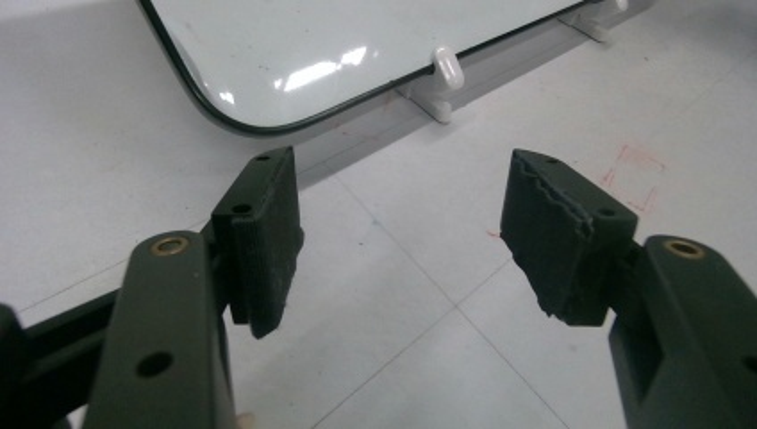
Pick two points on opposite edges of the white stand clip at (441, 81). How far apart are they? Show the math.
True size ≈ 3.3 cm
Endpoints: (421, 109), (456, 61)
Size in the image = √((456 - 421)² + (109 - 61)²) = 59 px
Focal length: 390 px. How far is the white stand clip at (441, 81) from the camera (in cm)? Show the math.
Depth = focal length · true size / size in the image = 390 · 3.3 / 59 = 21.8 cm
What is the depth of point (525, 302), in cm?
16.1
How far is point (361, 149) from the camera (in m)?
0.200
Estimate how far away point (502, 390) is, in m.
0.140
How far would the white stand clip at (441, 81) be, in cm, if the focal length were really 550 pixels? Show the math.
Depth = focal length · true size / size in the image = 550 · 3.3 / 59 = 30.8 cm
